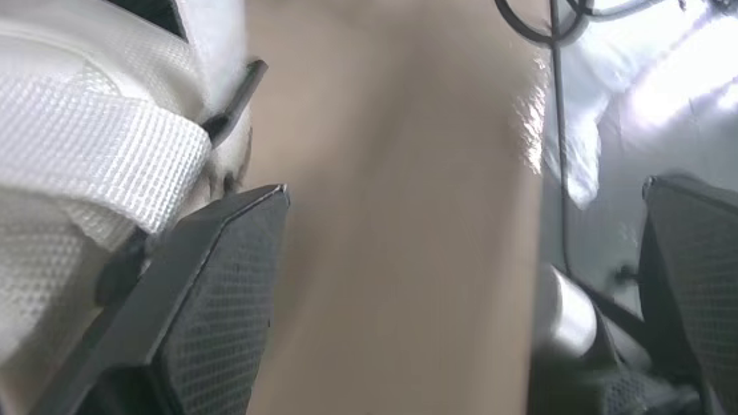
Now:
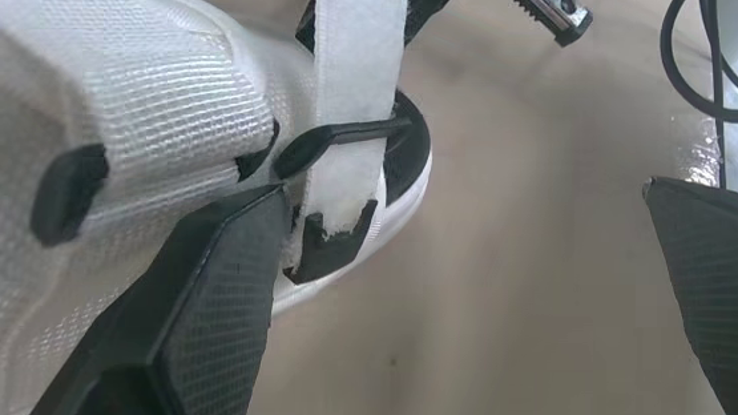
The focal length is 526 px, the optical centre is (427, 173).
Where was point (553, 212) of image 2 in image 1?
[381, 139]
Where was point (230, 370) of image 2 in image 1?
on the gripper
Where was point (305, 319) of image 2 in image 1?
hidden
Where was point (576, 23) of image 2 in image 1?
out of view
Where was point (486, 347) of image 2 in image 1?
[309, 275]
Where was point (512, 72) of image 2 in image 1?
out of view
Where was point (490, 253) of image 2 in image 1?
[315, 184]
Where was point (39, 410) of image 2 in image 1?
on the gripper
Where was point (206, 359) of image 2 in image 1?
on the gripper
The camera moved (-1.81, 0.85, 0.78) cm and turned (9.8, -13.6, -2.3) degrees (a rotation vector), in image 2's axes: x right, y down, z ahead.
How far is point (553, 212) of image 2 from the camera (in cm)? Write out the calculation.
Match in image 1: (381, 139)
Lens distortion: small
With the camera's turn undone = (381, 139) rotated by (-9.8, 13.6, 2.3) degrees = (506, 230)
Shift in x = 506 − 553 = -47 px
Pixels from centre = 506 − 427 = 79 px
Depth = (focal length × move right − pixels from centre × move ahead) ÷ shift = (526 × (-1.81) − 79 × 0.78) ÷ (-47) = (-952.06 − 61.62) ÷ (-47) = -1013.68 ÷ (-47) = 21.6 cm
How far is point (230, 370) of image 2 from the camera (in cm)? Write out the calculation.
Match in image 1: it moves with the camera, so can't triangulate
Depth by eye ≈ 7.1 cm
